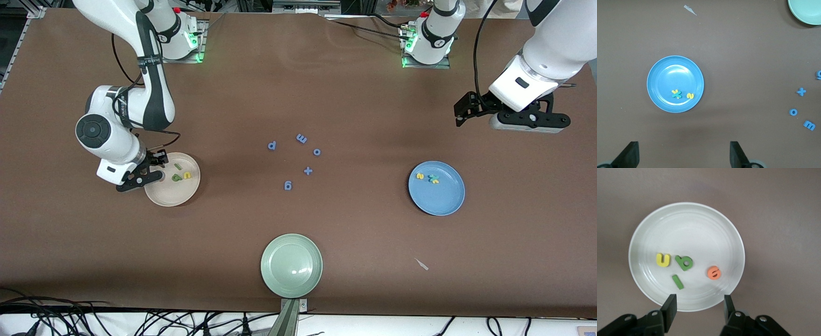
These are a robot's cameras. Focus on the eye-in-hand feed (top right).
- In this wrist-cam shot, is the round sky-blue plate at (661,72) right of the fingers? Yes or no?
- no
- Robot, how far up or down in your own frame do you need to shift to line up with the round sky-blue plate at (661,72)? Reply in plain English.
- In the end effector frame, the vertical misalignment between the approach axis and the round sky-blue plate at (661,72) is 76 mm up.
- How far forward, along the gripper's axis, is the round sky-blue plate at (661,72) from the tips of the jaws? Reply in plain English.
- The round sky-blue plate at (661,72) lies ahead of the gripper tips, along the gripper axis, by 388 mm.
